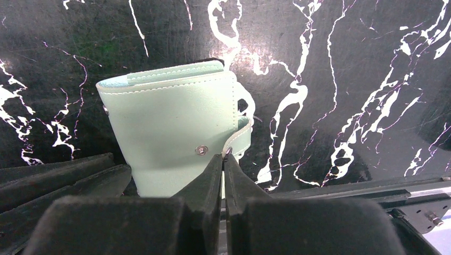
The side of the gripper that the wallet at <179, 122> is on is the left.
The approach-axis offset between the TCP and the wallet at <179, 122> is 0.6in.
